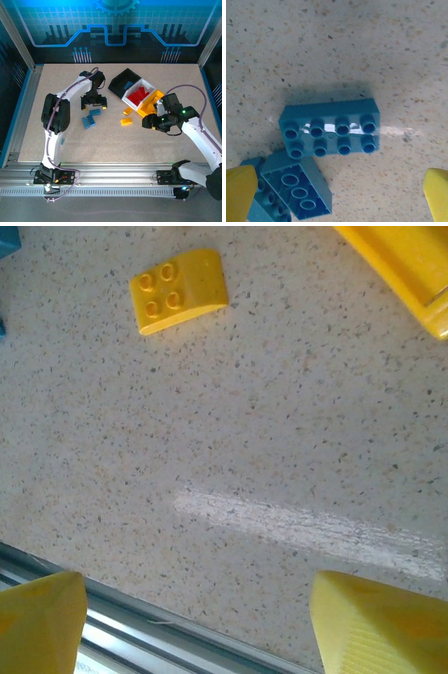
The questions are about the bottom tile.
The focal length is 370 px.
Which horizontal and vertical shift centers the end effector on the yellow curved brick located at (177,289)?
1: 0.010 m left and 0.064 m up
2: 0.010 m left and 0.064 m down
1
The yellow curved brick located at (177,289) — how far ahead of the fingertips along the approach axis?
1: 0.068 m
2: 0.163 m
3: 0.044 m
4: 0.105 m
2
